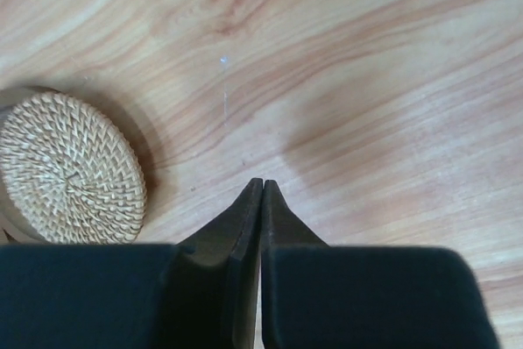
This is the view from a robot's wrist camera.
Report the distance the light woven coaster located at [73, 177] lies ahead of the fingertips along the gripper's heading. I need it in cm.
3.2
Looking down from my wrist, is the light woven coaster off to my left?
Yes
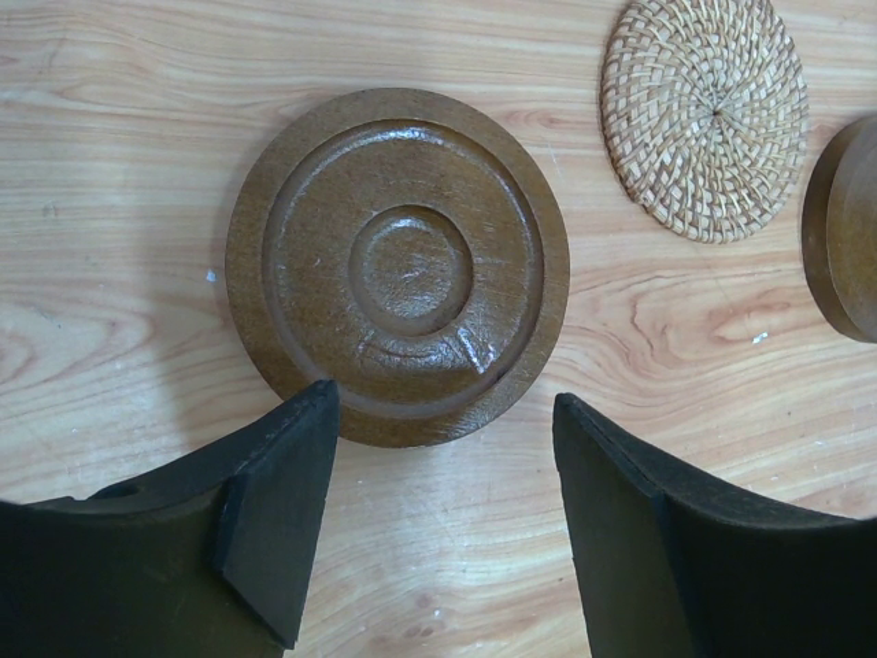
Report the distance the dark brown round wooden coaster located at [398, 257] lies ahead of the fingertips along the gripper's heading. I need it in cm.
4.2
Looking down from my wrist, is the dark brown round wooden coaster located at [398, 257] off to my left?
Yes
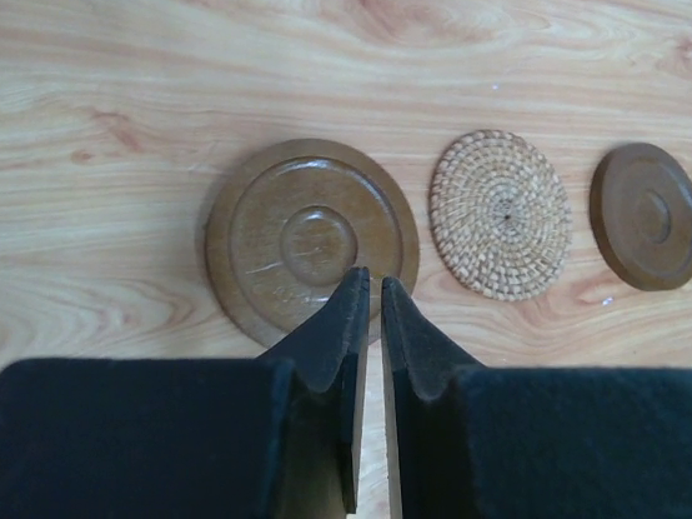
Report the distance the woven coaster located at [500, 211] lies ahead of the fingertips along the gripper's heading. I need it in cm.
11.7
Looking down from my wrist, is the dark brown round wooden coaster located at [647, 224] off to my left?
No
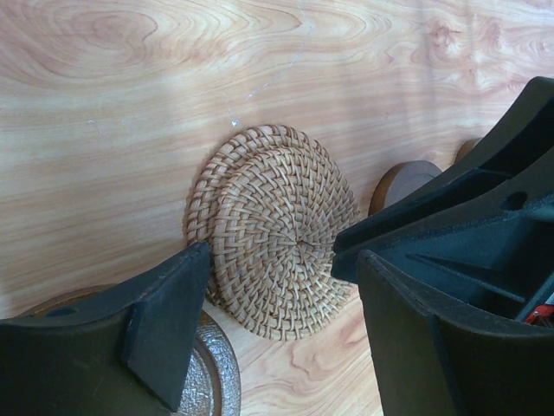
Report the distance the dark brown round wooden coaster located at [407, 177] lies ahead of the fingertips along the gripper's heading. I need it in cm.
9.6
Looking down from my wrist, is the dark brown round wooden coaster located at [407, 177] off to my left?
No
